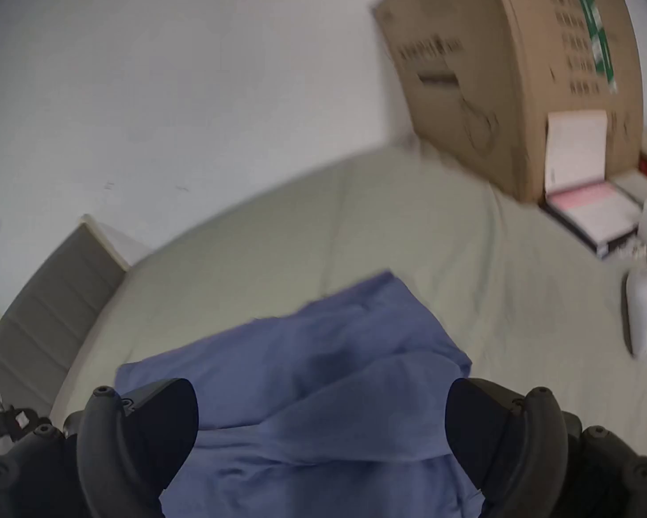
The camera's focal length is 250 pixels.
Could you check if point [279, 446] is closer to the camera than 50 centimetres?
Yep.
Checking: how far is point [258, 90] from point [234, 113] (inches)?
The distance is about 4.6 inches.
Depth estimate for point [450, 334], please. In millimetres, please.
It's about 263 millimetres away.
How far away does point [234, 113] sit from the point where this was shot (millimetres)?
763 millimetres or so.
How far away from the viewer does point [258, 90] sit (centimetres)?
Around 72.5 centimetres.
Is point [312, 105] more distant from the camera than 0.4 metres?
Yep.
